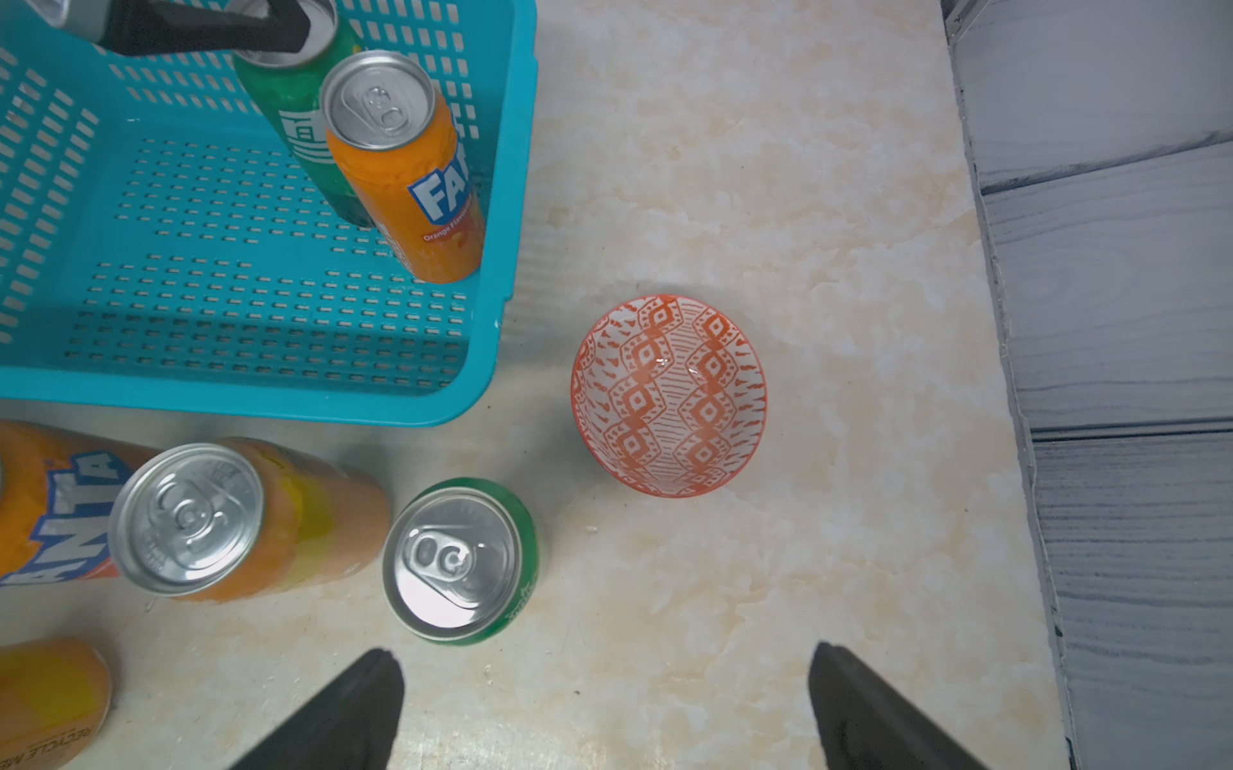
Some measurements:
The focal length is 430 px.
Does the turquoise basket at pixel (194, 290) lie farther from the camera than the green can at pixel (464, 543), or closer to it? Farther
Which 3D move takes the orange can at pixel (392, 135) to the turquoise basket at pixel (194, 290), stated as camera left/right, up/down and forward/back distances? Left 183 mm, down 44 mm and forward 93 mm
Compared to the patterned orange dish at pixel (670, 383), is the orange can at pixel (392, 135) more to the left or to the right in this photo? Left
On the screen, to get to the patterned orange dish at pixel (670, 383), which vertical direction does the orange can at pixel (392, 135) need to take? Down
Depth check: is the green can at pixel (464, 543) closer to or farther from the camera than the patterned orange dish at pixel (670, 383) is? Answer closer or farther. Closer
